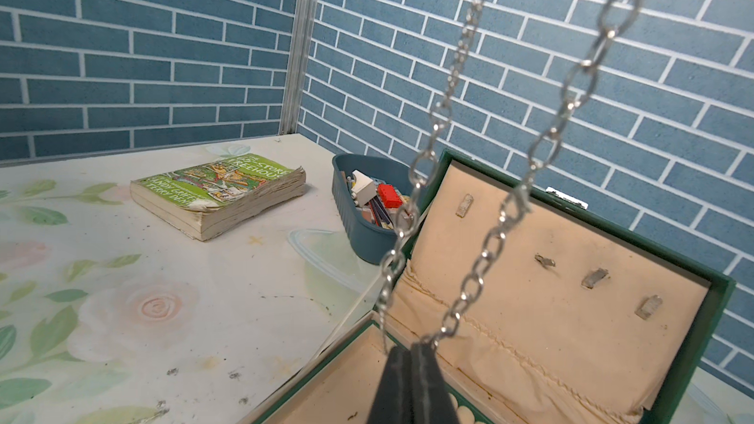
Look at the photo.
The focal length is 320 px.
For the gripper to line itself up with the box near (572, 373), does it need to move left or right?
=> right
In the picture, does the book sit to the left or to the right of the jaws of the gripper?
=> left
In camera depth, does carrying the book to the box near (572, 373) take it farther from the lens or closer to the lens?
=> closer
